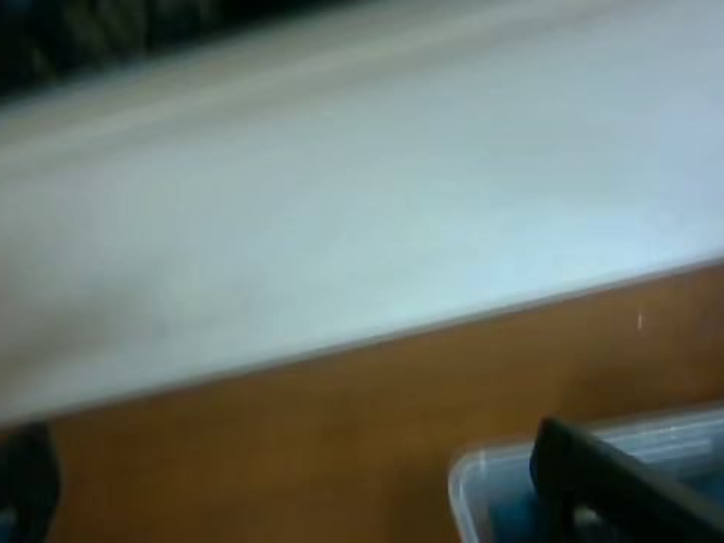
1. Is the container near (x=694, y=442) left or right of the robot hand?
right
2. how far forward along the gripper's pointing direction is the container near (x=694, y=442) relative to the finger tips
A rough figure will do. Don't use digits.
twenty-two centimetres
